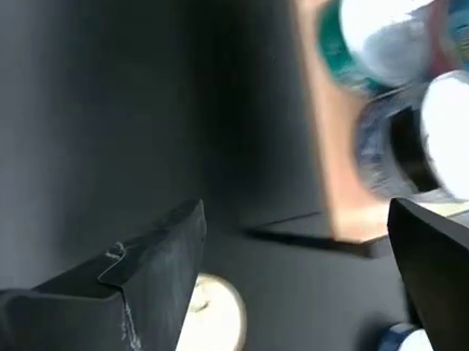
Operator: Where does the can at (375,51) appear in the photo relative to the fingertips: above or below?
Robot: Above.
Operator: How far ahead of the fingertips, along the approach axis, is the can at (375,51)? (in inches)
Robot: 6.2in.
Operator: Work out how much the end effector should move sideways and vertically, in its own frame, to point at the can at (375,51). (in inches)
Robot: Right by 2.4in / up by 1.5in.
